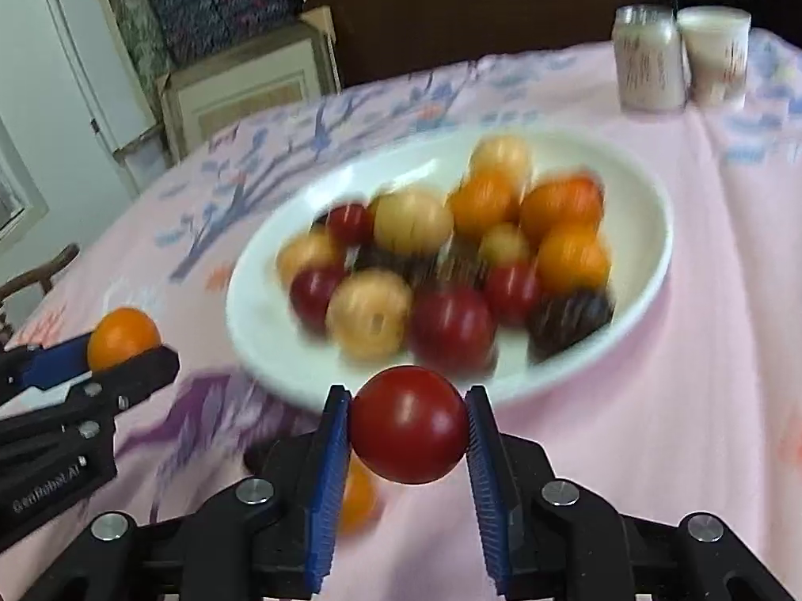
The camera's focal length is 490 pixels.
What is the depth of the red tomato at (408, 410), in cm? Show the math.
Actual size ≈ 2.8 cm
Edges: (408, 366), (408, 483)
Apparent size = 483 − 366 = 117 px
Depth = focal length × actual size / apparent size = 490 × 2.8 / 117 = 11.7 cm
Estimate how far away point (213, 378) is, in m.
0.28
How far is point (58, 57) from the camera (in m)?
1.05
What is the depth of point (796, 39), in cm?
73.1
